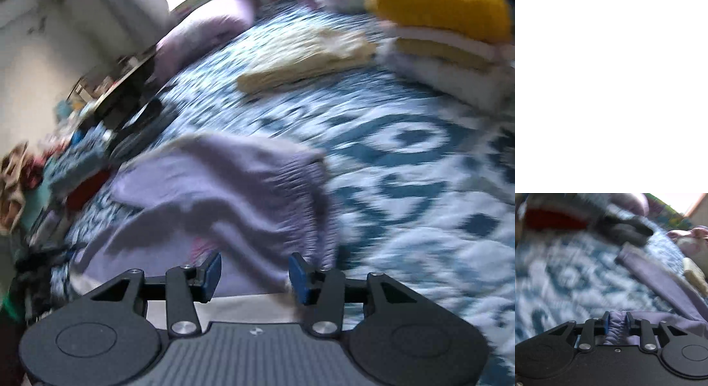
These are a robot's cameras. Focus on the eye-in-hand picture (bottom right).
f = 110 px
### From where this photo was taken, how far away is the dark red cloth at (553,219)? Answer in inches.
Maybe 8.4 inches.

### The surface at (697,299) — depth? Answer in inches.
The surface at (697,299) sits about 12.7 inches away.

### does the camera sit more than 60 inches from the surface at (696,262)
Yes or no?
No.

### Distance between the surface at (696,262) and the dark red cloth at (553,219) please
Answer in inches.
My estimate is 43.9 inches.

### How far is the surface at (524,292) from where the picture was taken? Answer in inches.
Looks like 4.9 inches.

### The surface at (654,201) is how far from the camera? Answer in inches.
45.7 inches or so.

